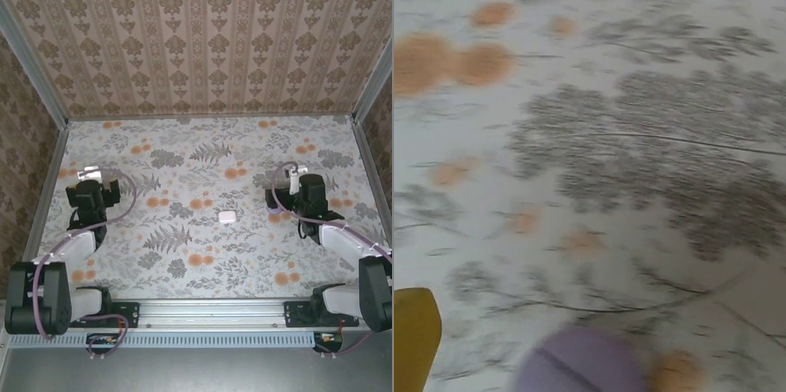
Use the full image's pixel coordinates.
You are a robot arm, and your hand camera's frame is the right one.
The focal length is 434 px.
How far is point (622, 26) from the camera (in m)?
0.254
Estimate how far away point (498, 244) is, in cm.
19.4
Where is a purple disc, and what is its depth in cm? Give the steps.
Pixel: (579, 367)
Edge pixels: (520, 367), (639, 367)
Span in pixels = 639 - 520 = 119 px
True span: about 4.4 cm
Depth = focal length * true span / span in pixels = 434 * 4.4 / 119 = 16.0 cm
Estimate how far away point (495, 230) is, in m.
0.197
